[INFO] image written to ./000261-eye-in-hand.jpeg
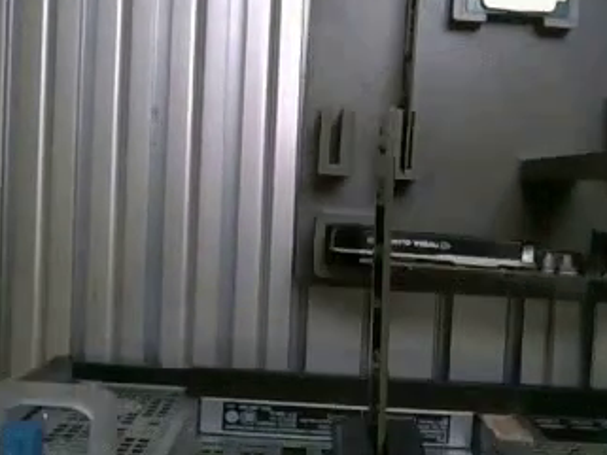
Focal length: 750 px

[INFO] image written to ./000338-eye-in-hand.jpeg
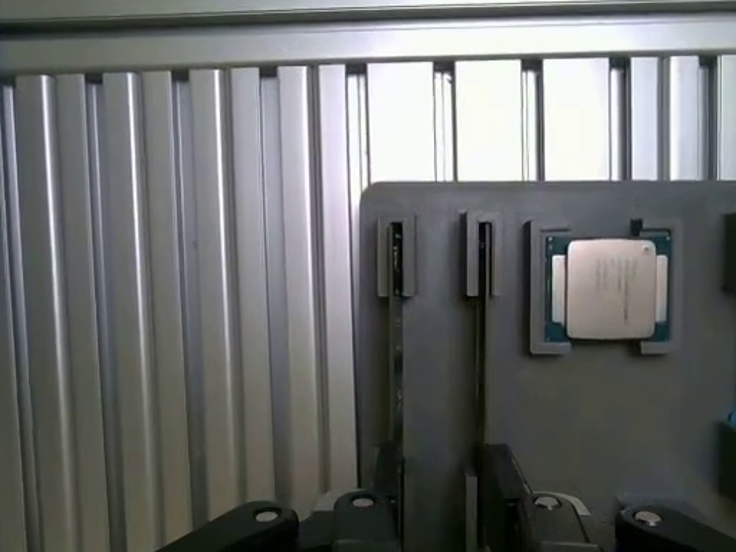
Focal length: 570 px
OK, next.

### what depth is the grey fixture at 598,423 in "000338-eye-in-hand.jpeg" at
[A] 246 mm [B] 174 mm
[A]

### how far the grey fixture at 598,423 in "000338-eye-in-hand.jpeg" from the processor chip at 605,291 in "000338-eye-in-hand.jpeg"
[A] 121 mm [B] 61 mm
[B]

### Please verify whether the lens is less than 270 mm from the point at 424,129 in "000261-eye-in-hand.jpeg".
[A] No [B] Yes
[A]

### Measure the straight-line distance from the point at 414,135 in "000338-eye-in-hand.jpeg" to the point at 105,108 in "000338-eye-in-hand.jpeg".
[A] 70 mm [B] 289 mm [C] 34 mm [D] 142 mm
[D]

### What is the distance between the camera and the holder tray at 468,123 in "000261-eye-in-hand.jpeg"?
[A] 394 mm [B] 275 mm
[A]

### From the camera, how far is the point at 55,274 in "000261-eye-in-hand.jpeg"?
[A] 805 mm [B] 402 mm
[B]

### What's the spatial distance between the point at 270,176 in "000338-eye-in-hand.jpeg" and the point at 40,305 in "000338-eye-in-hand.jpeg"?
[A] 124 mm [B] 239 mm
[A]

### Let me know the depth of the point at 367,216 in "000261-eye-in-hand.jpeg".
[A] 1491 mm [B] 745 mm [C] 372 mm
[C]

